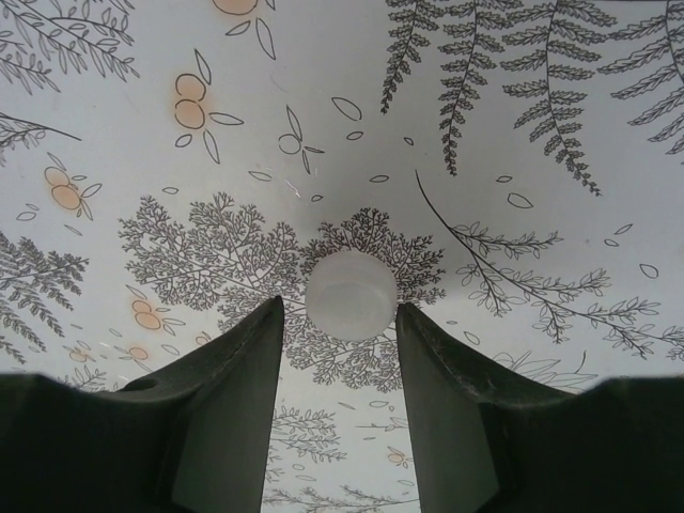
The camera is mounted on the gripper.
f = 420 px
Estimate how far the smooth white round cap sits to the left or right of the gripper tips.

right: 0.5 cm

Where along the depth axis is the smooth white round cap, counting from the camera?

13.7 cm

